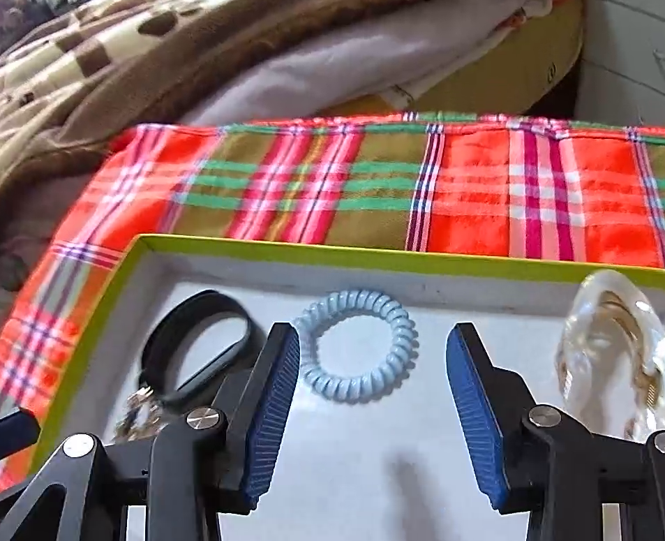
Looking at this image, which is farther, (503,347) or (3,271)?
(3,271)

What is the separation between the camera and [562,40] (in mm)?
602

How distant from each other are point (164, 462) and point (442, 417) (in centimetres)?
12.2

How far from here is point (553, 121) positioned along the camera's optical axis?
24.5 centimetres

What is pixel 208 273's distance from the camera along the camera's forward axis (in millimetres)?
225

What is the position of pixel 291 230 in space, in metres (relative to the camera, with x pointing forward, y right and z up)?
(0.237, -0.023, 0.022)

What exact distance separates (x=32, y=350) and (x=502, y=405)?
28.0cm

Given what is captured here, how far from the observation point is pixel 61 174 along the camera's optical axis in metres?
0.378

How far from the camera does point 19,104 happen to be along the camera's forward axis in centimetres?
61.9

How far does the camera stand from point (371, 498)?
0.151 metres

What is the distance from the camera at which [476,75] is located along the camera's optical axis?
548 millimetres

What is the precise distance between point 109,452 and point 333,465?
105 mm

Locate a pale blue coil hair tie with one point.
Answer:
[356, 350]

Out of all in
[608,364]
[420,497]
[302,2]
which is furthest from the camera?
[302,2]

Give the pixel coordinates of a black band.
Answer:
[199, 354]

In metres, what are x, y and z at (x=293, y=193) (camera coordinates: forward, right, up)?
(0.254, -0.024, 0.046)

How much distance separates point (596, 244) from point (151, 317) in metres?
0.240

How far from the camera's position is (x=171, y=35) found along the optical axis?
41.4 centimetres

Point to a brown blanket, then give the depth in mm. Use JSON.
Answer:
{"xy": [165, 40], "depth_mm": 412}
